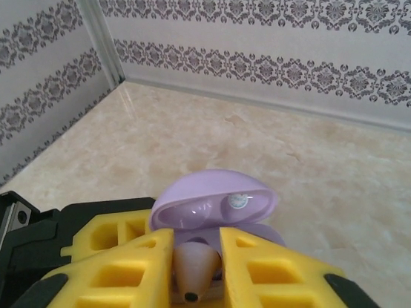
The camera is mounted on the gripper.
- the earbud @ (194, 269) distance to camera: 8 centimeters
